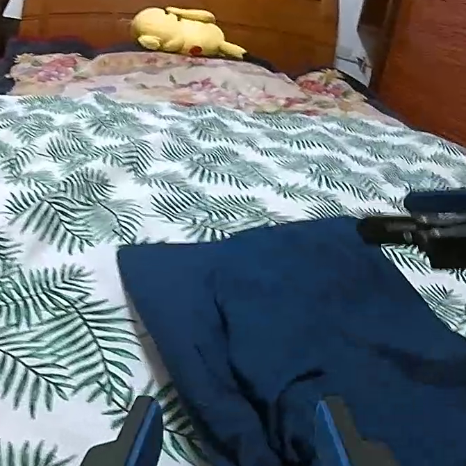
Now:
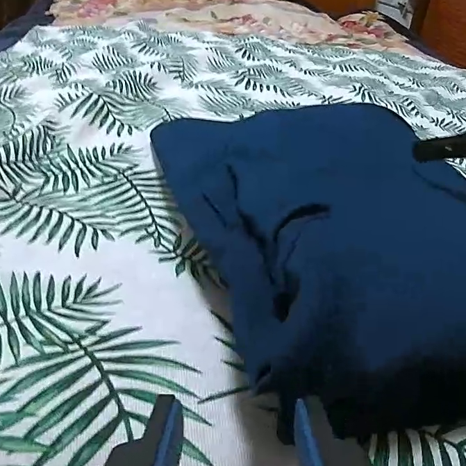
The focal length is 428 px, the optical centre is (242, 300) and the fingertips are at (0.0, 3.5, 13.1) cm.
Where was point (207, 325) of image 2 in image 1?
out of view
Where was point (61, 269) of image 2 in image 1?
[18, 433]
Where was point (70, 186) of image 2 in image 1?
[22, 320]
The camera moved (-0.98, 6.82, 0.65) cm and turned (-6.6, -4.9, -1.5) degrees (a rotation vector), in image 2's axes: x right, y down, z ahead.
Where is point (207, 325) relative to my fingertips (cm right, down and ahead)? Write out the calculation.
Match in image 1: out of view, so can't triangulate
Depth by eye ≈ 20.3 cm
Right of the camera = (x - centre x) · depth / focal length = (207 - 242) · 20.3 / 428 = -1.7 cm
Down from the camera = (y - centre y) · depth / focal length = (325 - 300) · 20.3 / 428 = 1.2 cm
From the fingertips = (right, down, depth) - fingertips = (-1.7, 1.2, 20.3) - (0.0, 3.5, 13.1) = (-1.7, -2.3, 7.2) cm
Would closing now pinch that exact spot? no
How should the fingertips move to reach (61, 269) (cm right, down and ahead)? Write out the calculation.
Match in image 1: (18, 433)
Lens distortion: too large to triangulate
Depth by eye ≈ 23.3 cm
Right of the camera ≈ -10.5 cm
Down from the camera ≈ -1.8 cm
From the fingertips = (right, down, depth) - fingertips = (-10.5, -1.8, 23.3) - (0.0, 3.5, 13.1) = (-10.5, -5.3, 10.2) cm
Would closing now pinch that exact spot? no
